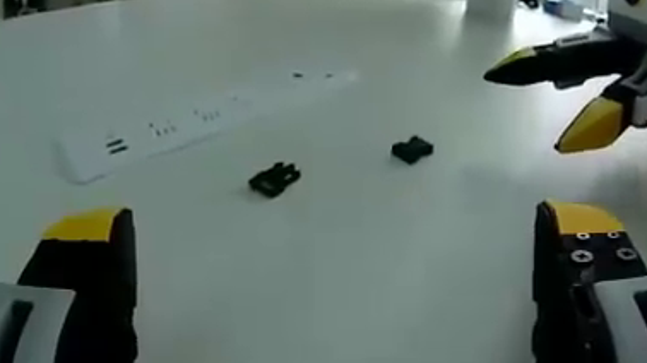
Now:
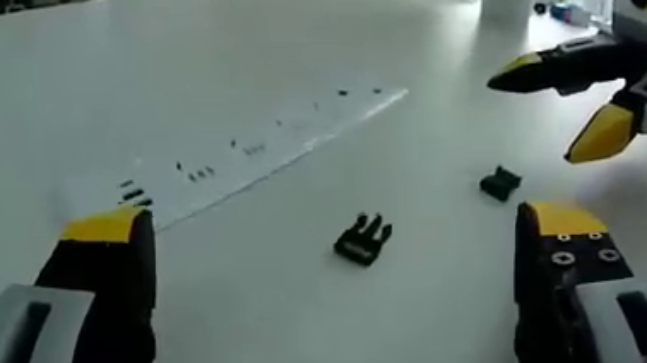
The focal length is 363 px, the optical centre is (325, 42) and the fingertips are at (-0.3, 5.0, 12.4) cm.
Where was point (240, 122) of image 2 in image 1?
[235, 109]
